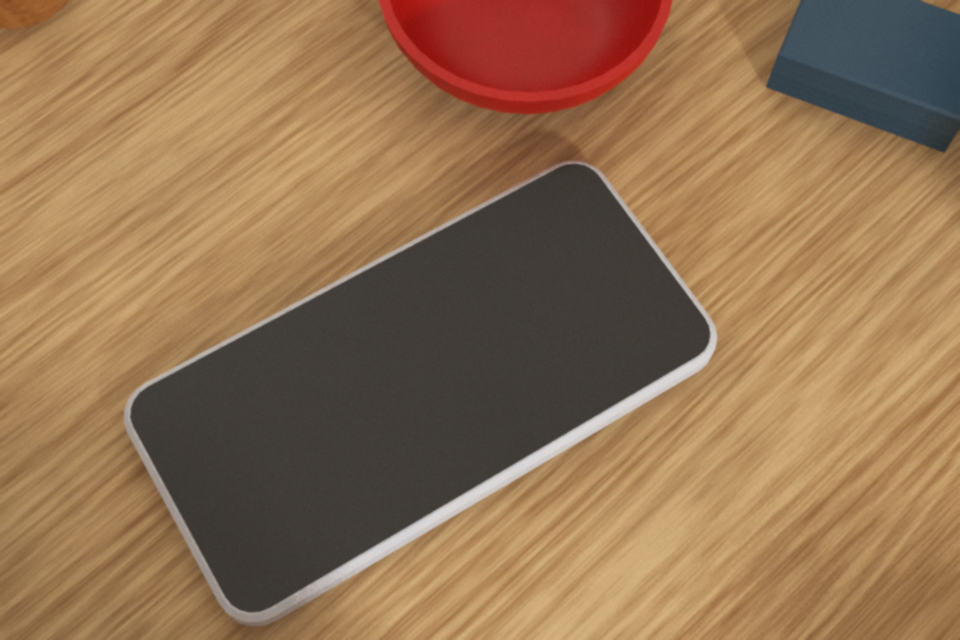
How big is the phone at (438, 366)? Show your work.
True size ≈ 14.7 cm
Edges: (176, 522), (652, 241)
Size in the image = √((652 − 176)² + (522 − 241)²) = 553 px
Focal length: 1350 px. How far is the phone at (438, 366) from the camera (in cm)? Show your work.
Depth = focal length × true size / size in the image = 1350 × 14.7 / 553 = 35.9 cm
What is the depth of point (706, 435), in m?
0.357
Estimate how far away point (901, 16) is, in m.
0.390
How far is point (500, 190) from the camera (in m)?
0.386
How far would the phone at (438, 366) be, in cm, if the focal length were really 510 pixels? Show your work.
Depth = focal length × true size / size in the image = 510 × 14.7 / 553 = 13.6 cm
